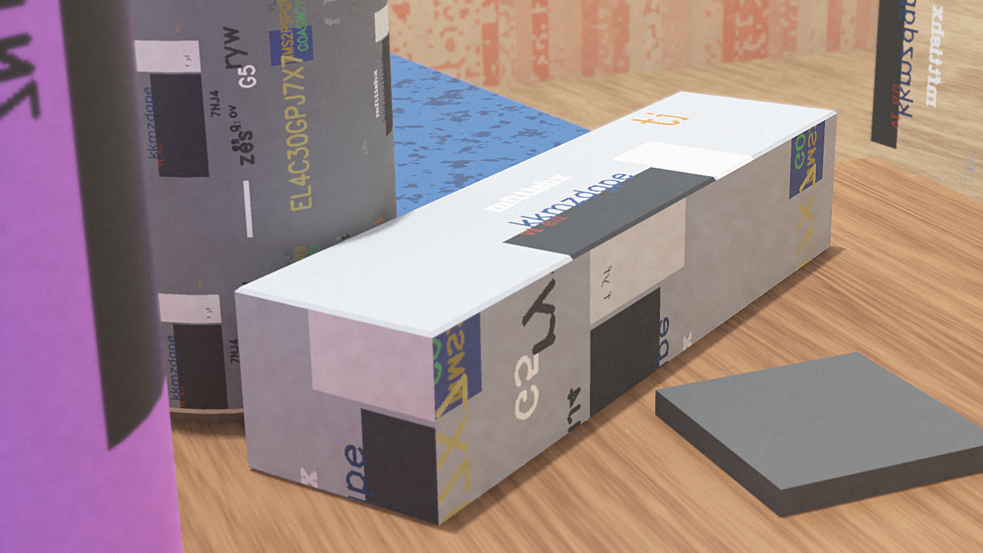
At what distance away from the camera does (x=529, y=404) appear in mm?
329

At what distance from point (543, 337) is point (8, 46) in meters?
0.172

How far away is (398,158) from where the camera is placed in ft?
1.818

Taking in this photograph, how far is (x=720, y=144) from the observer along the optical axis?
411 millimetres

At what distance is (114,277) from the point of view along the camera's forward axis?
19.4 centimetres

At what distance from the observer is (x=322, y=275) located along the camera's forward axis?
0.325 metres

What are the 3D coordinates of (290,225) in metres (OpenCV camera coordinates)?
(-0.042, -0.011, 0.340)

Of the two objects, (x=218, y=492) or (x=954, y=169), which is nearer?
(x=218, y=492)

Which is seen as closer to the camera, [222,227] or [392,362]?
[392,362]

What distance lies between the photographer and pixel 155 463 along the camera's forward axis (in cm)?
20.9

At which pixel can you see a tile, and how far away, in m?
(822, 431), 0.331 m

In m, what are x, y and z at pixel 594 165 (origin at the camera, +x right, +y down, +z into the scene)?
(0.025, -0.027, 0.395)

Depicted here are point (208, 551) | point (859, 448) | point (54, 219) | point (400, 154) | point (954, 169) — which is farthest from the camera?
point (954, 169)

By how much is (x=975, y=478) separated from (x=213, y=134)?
0.544ft

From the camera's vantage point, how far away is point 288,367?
1.042 feet

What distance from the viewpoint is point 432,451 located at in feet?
0.994

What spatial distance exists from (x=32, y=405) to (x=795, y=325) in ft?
0.825
